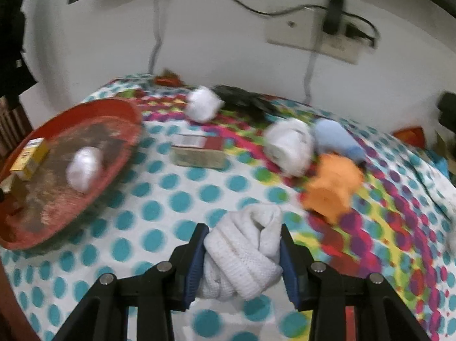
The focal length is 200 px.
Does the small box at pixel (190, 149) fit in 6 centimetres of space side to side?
Yes
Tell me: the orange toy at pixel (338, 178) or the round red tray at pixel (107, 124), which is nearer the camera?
The orange toy
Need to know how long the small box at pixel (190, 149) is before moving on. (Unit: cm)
6.2 centimetres
